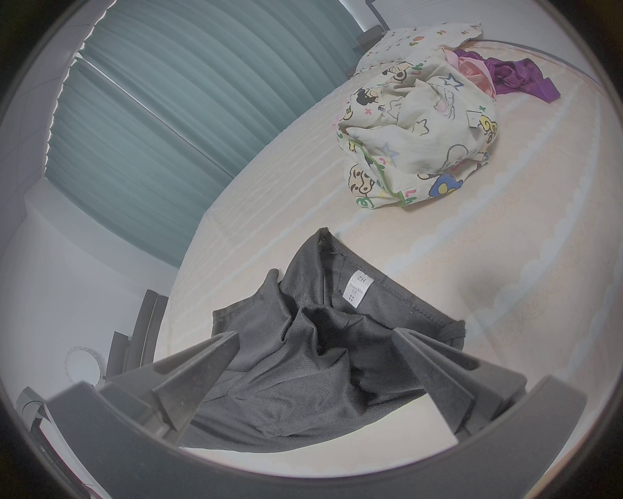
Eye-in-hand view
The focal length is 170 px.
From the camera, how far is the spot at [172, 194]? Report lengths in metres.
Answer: 1.390 m
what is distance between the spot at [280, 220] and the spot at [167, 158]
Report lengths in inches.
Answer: 67.6 in
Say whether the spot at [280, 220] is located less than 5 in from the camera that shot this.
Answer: nope
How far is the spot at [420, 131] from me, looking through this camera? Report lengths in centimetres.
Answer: 11.5 cm
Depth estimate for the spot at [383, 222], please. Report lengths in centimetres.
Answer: 17.2 cm
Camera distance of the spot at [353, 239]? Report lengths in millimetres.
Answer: 186 mm
